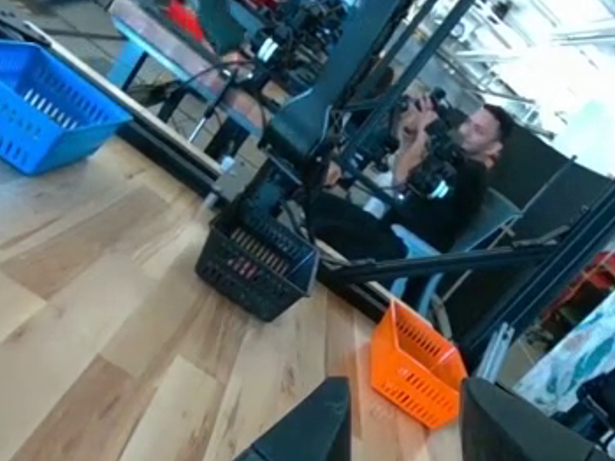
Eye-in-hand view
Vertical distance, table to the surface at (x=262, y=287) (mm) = 32
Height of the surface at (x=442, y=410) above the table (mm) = 28
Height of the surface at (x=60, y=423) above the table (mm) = 0
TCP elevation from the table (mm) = 193
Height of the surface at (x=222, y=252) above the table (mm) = 37
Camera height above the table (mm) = 232
